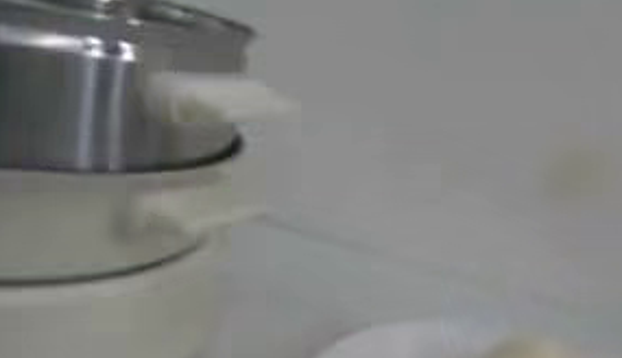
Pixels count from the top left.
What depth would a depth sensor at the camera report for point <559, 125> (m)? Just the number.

0.669

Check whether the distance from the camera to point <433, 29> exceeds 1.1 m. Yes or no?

No.

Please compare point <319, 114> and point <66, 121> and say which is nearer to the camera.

point <66, 121>

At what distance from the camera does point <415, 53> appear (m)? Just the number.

0.714

